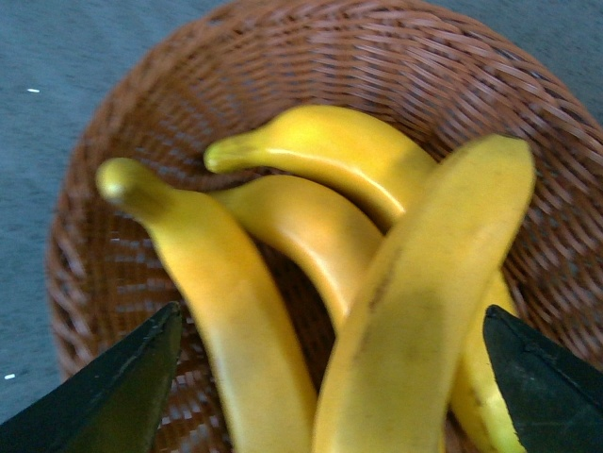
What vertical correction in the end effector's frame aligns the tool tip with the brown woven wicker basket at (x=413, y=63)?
4.8 cm up
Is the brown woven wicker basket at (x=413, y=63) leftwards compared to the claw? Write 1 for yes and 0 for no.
0
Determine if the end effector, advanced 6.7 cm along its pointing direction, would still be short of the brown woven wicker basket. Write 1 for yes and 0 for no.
1
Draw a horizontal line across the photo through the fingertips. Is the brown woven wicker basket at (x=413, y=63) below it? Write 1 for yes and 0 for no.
0
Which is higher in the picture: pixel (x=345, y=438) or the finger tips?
the finger tips
